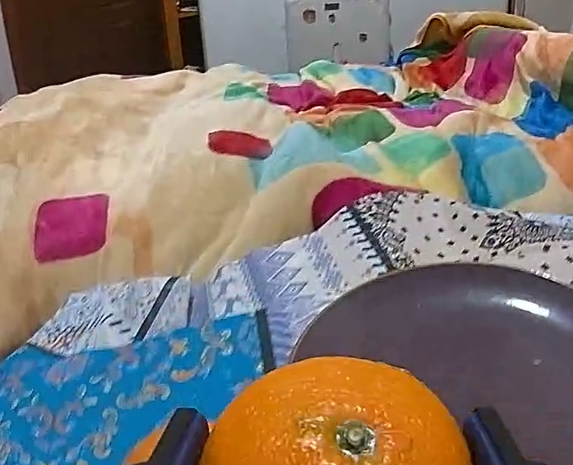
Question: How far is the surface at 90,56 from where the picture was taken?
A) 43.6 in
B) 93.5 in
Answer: B

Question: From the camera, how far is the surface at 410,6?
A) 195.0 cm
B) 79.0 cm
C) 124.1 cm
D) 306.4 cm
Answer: A

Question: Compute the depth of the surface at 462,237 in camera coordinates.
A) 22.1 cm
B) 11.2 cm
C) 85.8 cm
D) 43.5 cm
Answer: D

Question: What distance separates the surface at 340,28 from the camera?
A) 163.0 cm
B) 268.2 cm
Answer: A

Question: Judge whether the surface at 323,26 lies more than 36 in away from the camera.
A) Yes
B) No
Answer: A

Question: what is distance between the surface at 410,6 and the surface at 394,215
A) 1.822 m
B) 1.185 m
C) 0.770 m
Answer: A

